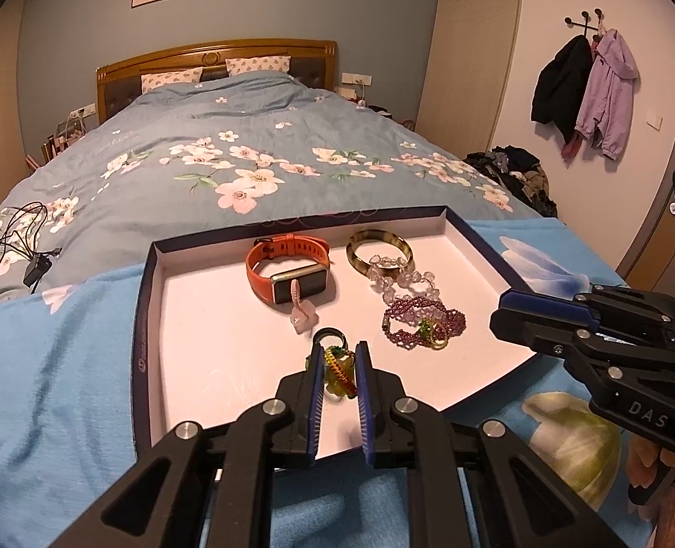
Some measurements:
Prompt: I'm trying to tell which is farther from the camera, point 367,489 or point 434,337.
[A] point 367,489
[B] point 434,337
Response: B

Prompt: I'm trying to tell which is farther from the camera, point 402,88 or point 573,326.
[A] point 573,326
[B] point 402,88
Response: B

Prompt: I'm trying to tell which is farther from the camera, point 324,228 or point 439,182.
[A] point 324,228
[B] point 439,182
Response: B

Prompt: Camera-to-point 416,319 range?
[A] 138 mm
[B] 209 mm
Response: B

